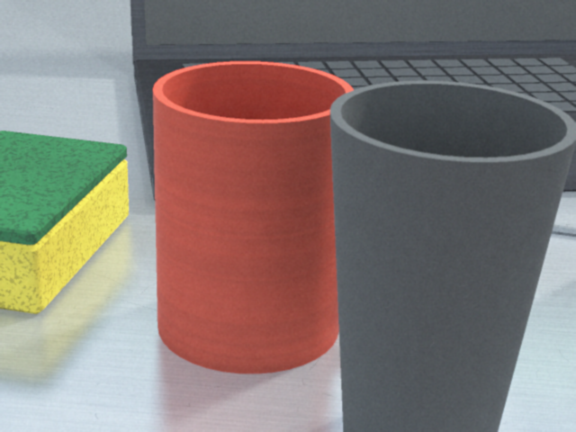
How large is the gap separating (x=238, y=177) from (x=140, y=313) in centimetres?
9.3

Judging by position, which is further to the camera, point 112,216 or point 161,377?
point 112,216

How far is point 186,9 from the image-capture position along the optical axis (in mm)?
682

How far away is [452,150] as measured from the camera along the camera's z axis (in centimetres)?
32.0

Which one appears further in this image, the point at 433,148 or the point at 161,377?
the point at 161,377

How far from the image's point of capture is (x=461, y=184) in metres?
0.257

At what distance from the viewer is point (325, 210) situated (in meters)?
0.347

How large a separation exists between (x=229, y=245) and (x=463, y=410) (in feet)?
0.315

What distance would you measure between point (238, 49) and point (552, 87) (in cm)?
20.7

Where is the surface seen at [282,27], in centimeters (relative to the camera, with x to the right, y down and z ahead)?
(-0.4, -12.8, 69.3)

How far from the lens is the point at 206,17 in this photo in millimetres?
684

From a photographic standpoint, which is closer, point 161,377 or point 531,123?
point 531,123

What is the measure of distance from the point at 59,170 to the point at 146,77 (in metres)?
0.217

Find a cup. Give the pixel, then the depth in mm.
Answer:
(439, 247), 267 mm

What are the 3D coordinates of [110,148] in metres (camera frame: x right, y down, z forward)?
(-0.080, -0.031, 0.458)

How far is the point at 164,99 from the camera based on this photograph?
0.341 meters

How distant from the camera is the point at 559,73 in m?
0.680

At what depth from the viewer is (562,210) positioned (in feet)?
1.654
